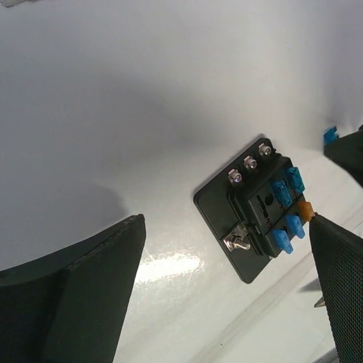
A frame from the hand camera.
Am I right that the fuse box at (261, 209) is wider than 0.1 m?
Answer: No
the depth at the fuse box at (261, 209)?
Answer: I'd estimate 0.188 m.
